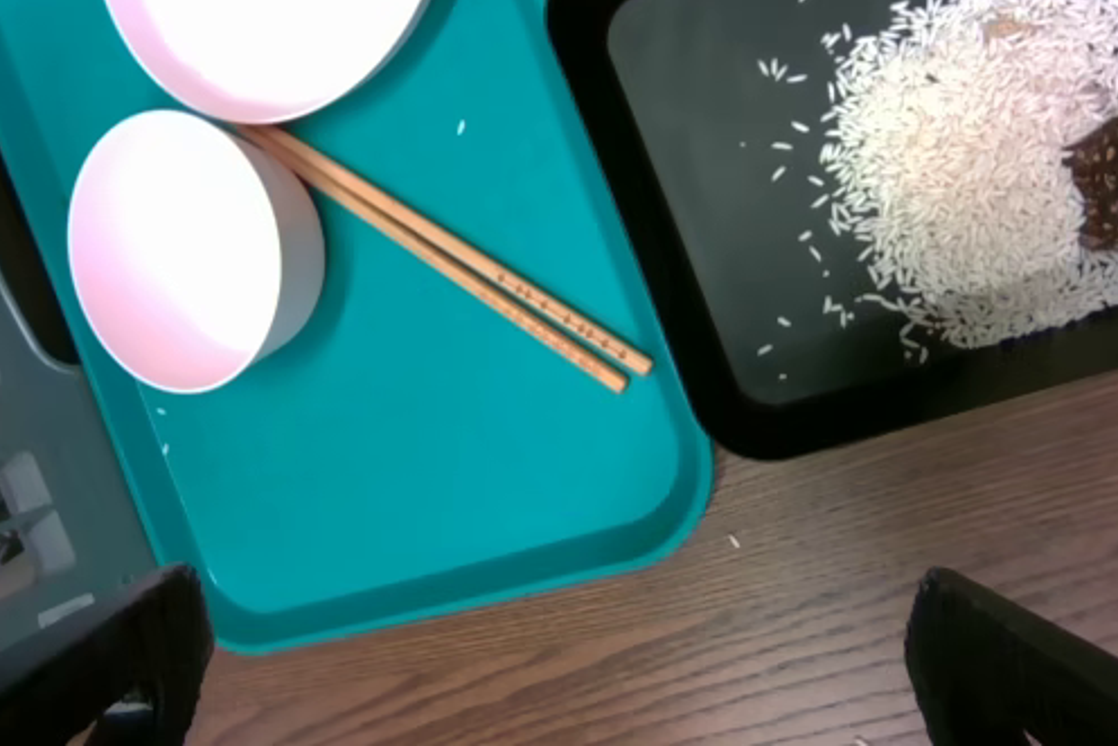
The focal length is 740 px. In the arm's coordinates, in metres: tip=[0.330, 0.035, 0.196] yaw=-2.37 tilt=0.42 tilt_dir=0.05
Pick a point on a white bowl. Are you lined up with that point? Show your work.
White bowl: at (197, 249)
Spot straight below the gripper: (724, 352)
Error right in the image ≈ -0.242 m
Error up in the image ≈ 0.036 m
Image right, in the arm's axes = (cos(yaw), sin(yaw)) = (cos(-2.37), sin(-2.37)) = (-0.717, -0.697)
Image up, in the arm's axes = (-sin(yaw), cos(yaw)) = (0.697, -0.717)
Move = error right × image right + error up × image up = -0.242 × (-0.717, -0.697) + 0.036 × (0.697, -0.717) = (0.199, 0.143) m
Goal = tip + move = (0.330, 0.035) + (0.199, 0.143) = (0.529, 0.178) m
Distance to move = √(0.199² + 0.143²) = 0.245 m
Lined up (within 0.02 m)? 0.245 ≥ 0.02, so no
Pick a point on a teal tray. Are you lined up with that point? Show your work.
Teal tray: at (413, 476)
Spot straight below the gripper: (724, 352)
Error right in the image ≈ -0.138 m
Error up in the image ≈ -0.068 m
Image right, in the arm's axes = (cos(yaw), sin(yaw)) = (cos(-2.37), sin(-2.37)) = (-0.717, -0.697)
Image up, in the arm's axes = (-sin(yaw), cos(yaw)) = (0.697, -0.717)
Move = error right × image right + error up × image up = -0.138 × (-0.717, -0.697) + (-0.068) × (0.697, -0.717) = (0.052, 0.145) m
Goal = tip + move = (0.330, 0.035) + (0.052, 0.145) = (0.382, 0.180) m
Distance to move = √(0.052² + 0.145²) = 0.154 m
Lined up (within 0.02 m)? 0.154 ≥ 0.02, so no
